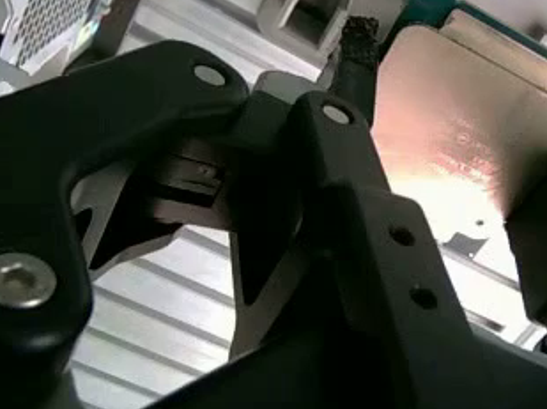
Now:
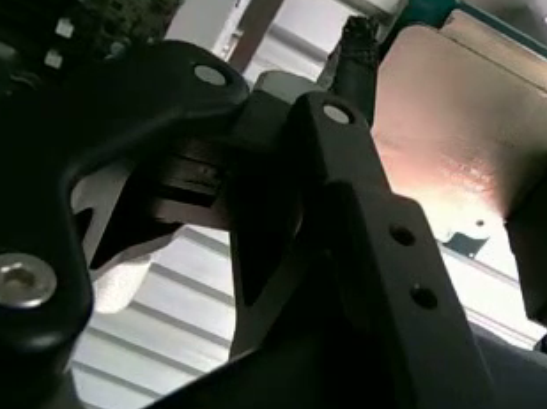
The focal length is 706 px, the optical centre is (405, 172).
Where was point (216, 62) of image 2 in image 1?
on the gripper
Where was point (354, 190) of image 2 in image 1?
on the gripper
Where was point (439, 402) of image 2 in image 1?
on the gripper
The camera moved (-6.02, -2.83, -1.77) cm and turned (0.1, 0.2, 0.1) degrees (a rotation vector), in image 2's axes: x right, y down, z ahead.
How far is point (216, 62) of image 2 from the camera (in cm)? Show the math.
Same point in image 1: it moves with the camera, so can't triangulate
Depth ≈ 11.0 cm
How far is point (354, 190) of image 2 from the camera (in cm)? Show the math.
Same point in image 1: it moves with the camera, so can't triangulate
Depth ≈ 9.0 cm
